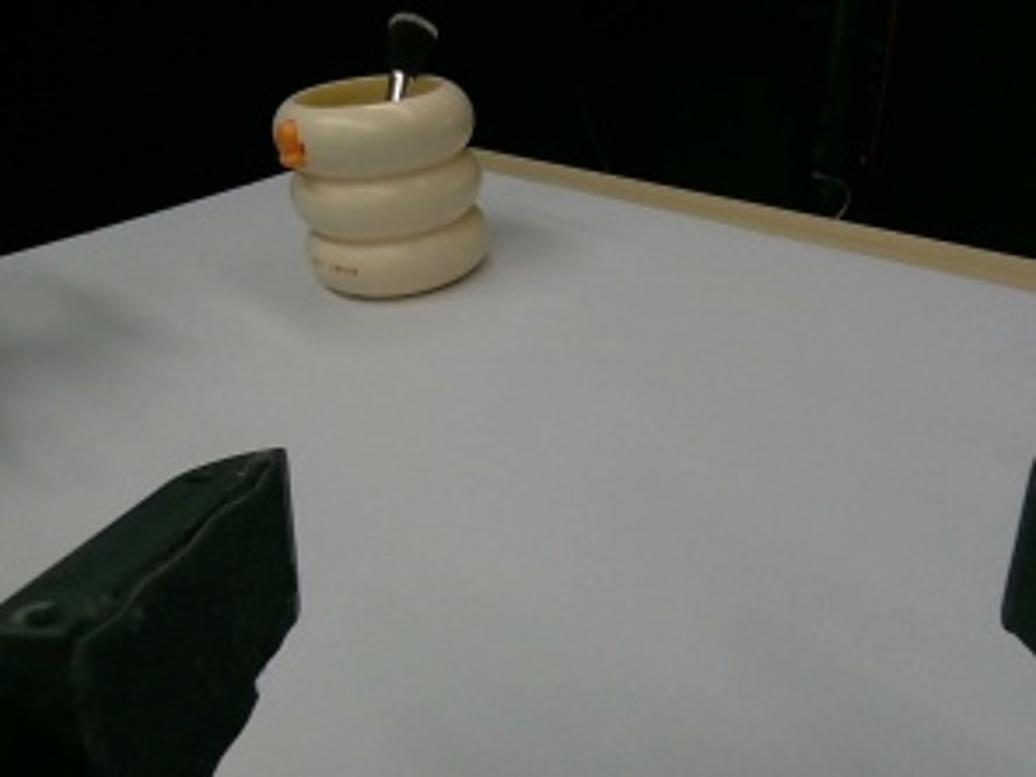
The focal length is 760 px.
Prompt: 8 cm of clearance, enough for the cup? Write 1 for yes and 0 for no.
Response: 0

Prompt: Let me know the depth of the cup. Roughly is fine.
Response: 37 cm.

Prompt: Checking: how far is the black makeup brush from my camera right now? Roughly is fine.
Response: 41 cm.

